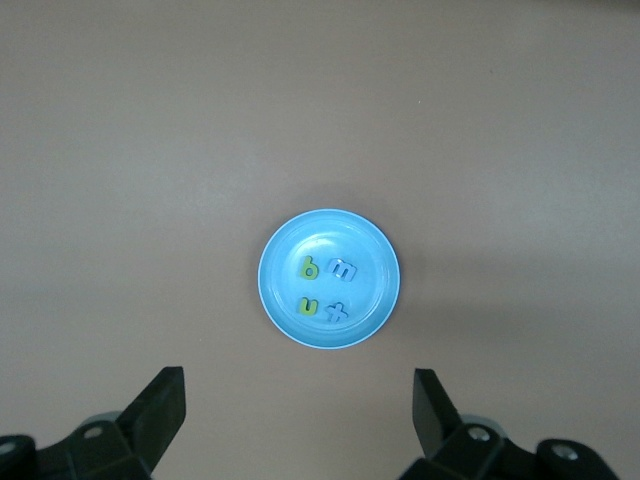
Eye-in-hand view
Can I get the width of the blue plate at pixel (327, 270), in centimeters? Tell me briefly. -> Somewhere near 19.9cm.
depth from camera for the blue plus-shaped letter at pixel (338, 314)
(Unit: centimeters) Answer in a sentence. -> The camera is 56.7cm from the blue plus-shaped letter at pixel (338, 314).
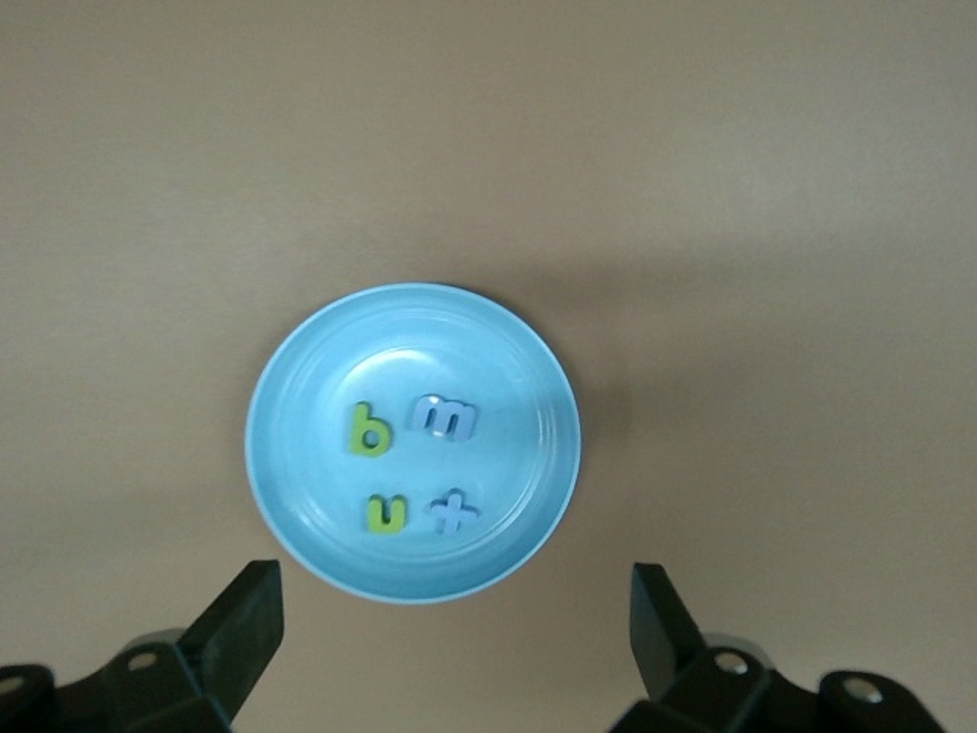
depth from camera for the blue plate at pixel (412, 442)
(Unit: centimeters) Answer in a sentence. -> The camera is 37.7cm from the blue plate at pixel (412, 442).
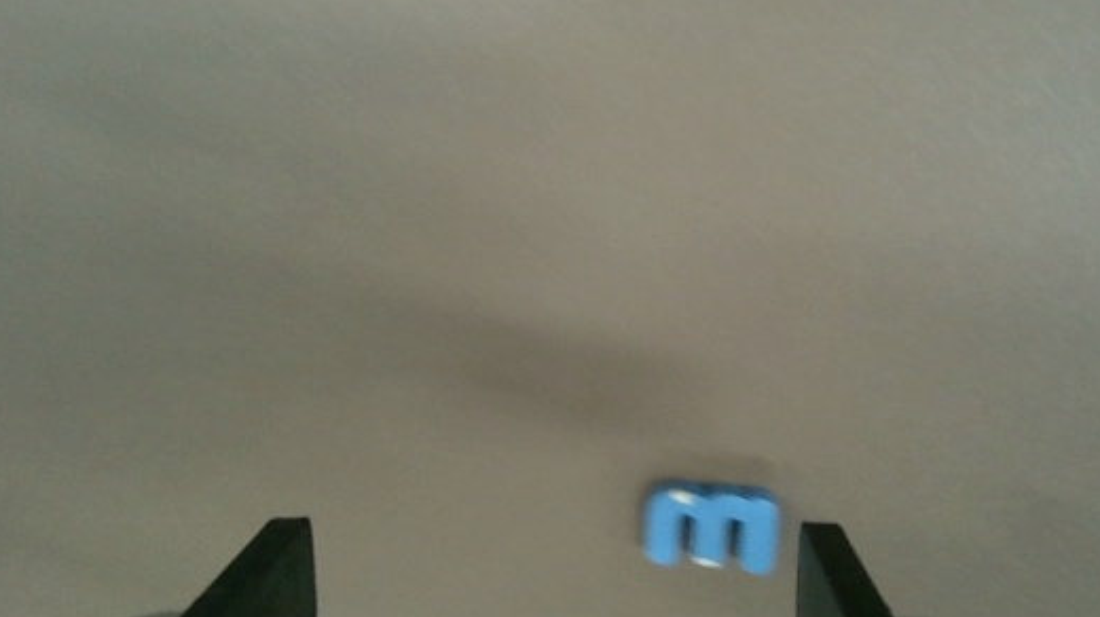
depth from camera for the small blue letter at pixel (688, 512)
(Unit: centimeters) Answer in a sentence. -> The camera is 23.8cm from the small blue letter at pixel (688, 512).
